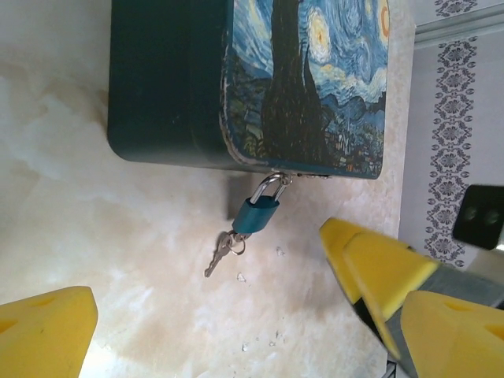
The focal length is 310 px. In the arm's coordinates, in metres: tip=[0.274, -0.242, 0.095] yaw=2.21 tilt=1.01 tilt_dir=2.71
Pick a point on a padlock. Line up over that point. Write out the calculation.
Padlock: at (257, 209)
Going straight down, the gripper lands at: (104, 261)
Gap right in the image ≈ 0.079 m
Gap up in the image ≈ 0.020 m
Image right, in the arm's axes = (cos(yaw), sin(yaw)) = (cos(2.21), sin(2.21)) = (-0.597, 0.803)
Image up, in the arm's axes = (-sin(yaw), cos(yaw)) = (-0.803, -0.597)
Move = gap right * image right + gap up * image up = 0.079 * (-0.597, 0.803) + 0.020 * (-0.803, -0.597) = (-0.063, 0.051) m
Target = tip + move = (0.274, -0.242) + (-0.063, 0.051) = (0.211, -0.191) m
Distance to move = sqrt((-0.063)^2 + 0.051^2) = 0.081 m
Lined up already (within 0.02 m)? 0.081 >= 0.02, so no
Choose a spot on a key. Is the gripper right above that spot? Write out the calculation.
Key: at (224, 246)
Going straight down, the gripper lands at: (104, 261)
Gap right in the image ≈ 0.080 m
Gap up in the image ≈ -0.006 m, after correcting for the viewing angle (in raw pixels, the point is above the landing spot)
Image right, in the arm's axes = (cos(yaw), sin(yaw)) = (cos(2.21), sin(2.21)) = (-0.597, 0.803)
Image up, in the arm's axes = (-sin(yaw), cos(yaw)) = (-0.803, -0.597)
Move = gap right * image right + gap up * image up = 0.080 * (-0.597, 0.803) + (-0.006) * (-0.803, -0.597) = (-0.043, 0.068) m
Target = tip + move = (0.274, -0.242) + (-0.043, 0.068) = (0.231, -0.174) m
Distance to move = sqrt((-0.043)^2 + 0.068^2) = 0.080 m
Lined up (within 0.02 m)? 0.080 >= 0.02, so no
